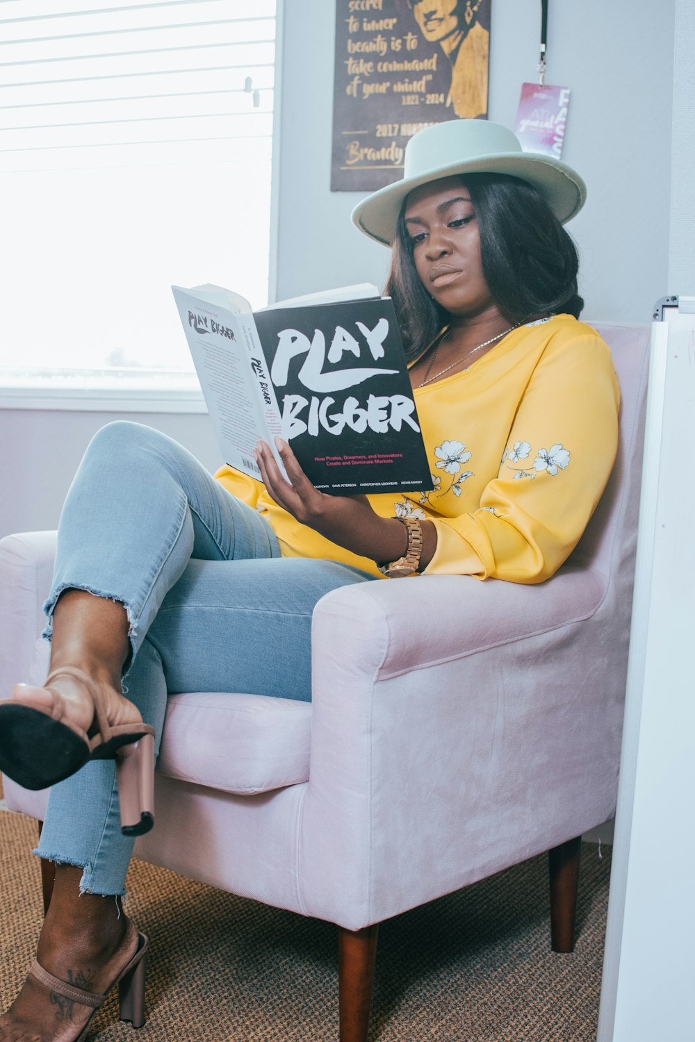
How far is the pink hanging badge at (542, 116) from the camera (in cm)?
173.7
